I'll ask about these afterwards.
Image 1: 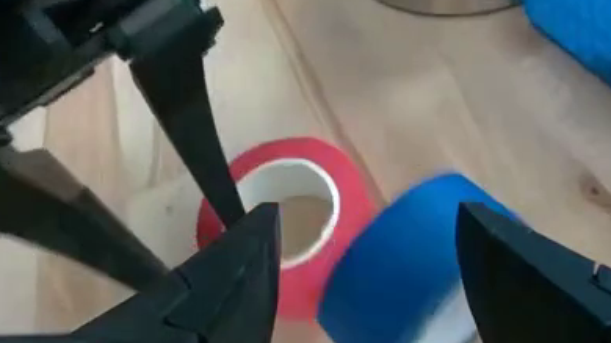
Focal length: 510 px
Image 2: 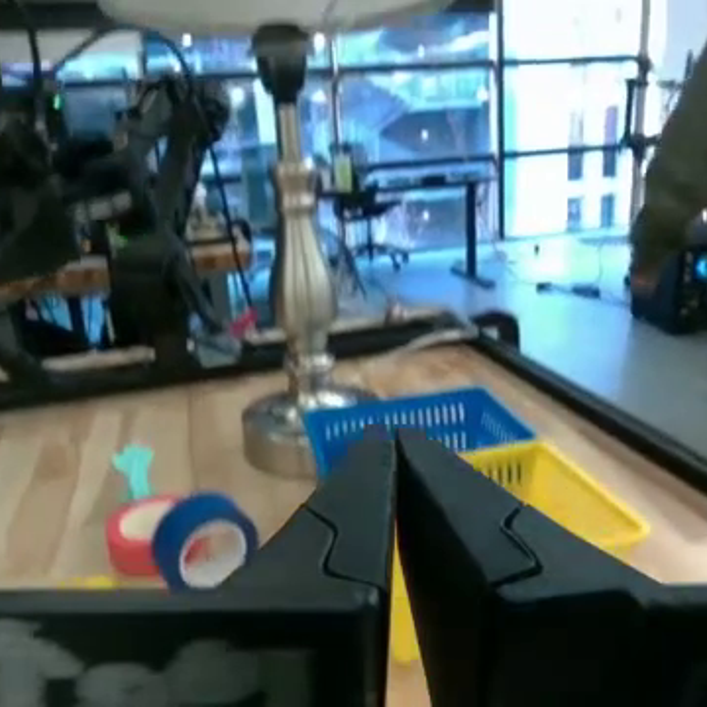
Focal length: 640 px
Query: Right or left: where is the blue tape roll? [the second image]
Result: Left
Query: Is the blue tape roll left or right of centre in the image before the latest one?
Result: Right
